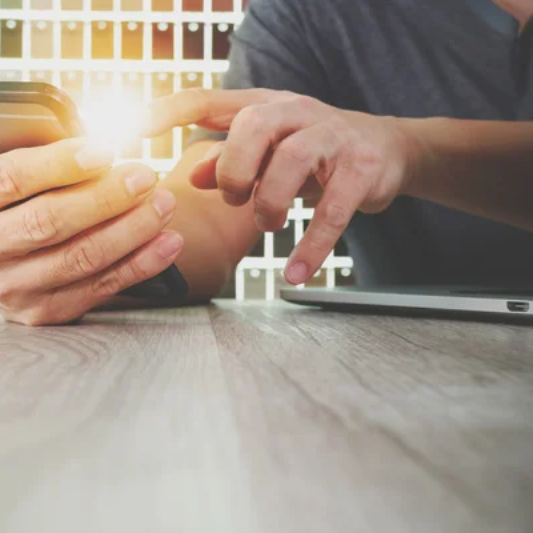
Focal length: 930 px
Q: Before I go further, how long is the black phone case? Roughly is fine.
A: 140 millimetres
